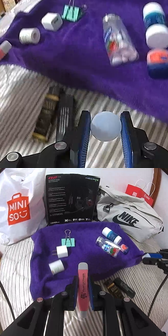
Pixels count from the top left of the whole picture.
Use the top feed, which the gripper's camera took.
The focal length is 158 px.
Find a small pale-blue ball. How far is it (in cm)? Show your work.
Location: (106, 126)
Opposite edges: (90, 126), (121, 126)
Apparent size = 121 − 90 = 31 px
Actual size ≈ 2.1 cm
Depth = focal length × actual size / apparent size = 158 × 2.1 / 31 = 10.7 cm
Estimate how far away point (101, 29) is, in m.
0.260
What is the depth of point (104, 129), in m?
0.101
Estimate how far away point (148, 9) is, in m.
0.224
